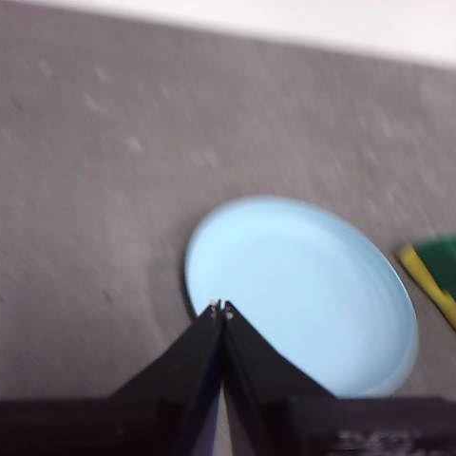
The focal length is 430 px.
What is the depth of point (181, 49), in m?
0.65
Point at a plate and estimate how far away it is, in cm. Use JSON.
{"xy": [313, 285], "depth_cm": 39.2}
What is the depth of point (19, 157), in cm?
40.8
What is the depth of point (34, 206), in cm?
37.3
